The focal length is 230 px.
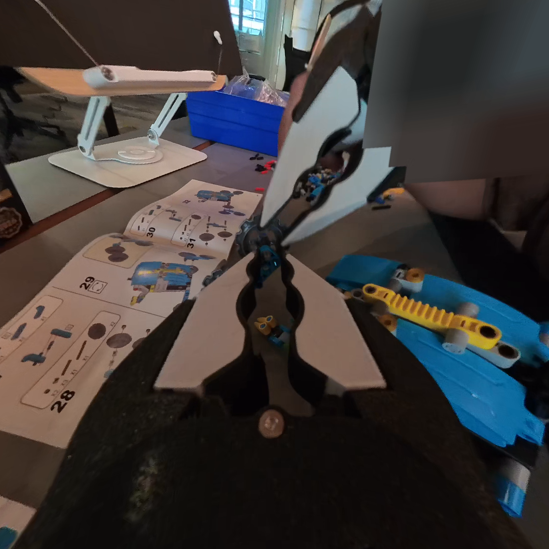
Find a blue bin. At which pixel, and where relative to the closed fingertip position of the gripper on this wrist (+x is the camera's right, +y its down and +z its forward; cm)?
(234, 119), offset (-9.0, -33.8, 36.9)

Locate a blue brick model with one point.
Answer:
(460, 386)

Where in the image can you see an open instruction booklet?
(119,297)

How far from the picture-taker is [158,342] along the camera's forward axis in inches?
2.96

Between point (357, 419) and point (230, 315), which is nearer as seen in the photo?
point (357, 419)

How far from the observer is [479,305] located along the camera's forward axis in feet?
0.37

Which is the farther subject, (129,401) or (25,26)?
(25,26)

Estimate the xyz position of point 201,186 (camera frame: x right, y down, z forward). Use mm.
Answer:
(-123, -147, 385)

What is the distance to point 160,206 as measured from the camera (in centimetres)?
30.3

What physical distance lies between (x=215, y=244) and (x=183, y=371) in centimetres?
21.7

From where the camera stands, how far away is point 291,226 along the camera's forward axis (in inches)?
5.96

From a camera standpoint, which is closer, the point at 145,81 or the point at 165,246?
the point at 165,246

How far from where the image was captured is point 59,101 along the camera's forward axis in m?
2.70

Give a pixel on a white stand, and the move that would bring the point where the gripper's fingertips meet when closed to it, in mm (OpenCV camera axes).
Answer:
[127, 160], offset (-255, -184, 249)

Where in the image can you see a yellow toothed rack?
[431, 320]

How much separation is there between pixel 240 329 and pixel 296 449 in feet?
0.13

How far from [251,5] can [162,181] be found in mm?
6934

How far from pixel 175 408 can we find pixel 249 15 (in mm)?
7260

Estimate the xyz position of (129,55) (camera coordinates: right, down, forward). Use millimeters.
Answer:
(-179, -272, 285)

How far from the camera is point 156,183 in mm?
373

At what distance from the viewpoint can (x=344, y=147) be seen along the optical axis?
0.538 ft

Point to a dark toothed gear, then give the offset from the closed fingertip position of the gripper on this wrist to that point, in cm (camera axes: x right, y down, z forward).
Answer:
(251, 234), offset (-1.5, -1.1, -0.3)

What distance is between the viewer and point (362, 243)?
0.34 meters
